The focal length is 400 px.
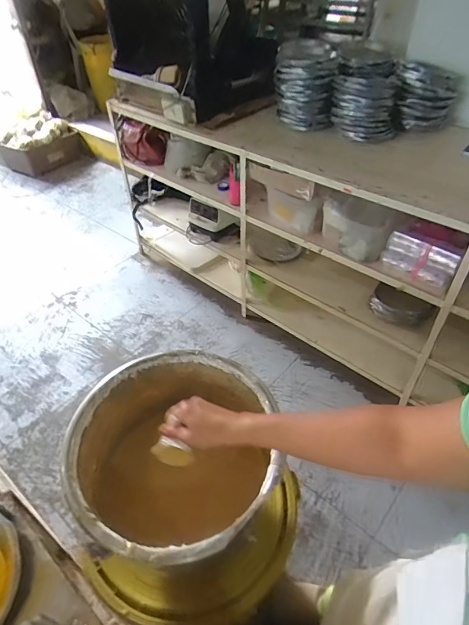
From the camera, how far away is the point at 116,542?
539mm

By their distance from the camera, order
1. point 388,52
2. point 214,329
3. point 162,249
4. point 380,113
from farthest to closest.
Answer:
point 162,249 > point 214,329 > point 388,52 > point 380,113

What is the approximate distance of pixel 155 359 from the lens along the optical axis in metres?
0.755

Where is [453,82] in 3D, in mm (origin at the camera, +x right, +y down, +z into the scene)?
(774, -815, 1418)

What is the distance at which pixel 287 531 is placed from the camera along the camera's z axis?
0.799m

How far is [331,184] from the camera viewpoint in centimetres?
124.3

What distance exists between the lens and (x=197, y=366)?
767 millimetres

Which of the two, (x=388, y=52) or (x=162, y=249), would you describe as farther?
(x=162, y=249)

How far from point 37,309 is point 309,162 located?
5.309ft

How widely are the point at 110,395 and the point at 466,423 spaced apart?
589 millimetres

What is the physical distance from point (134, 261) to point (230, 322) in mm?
788

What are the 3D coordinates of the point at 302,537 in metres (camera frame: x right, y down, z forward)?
(0.219, 0.723, 1.287)

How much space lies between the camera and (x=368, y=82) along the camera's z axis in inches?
52.75

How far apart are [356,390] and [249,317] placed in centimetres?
61.4

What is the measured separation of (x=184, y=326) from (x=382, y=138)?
118.5cm

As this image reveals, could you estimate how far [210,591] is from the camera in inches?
28.75

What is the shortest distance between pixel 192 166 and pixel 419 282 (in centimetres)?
110.6

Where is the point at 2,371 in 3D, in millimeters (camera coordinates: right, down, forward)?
(-1053, 270, 1822)

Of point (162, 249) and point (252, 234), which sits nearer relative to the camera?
point (252, 234)

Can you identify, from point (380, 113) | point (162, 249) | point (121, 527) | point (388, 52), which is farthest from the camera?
point (162, 249)

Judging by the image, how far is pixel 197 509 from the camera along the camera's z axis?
774mm

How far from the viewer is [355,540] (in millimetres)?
1276
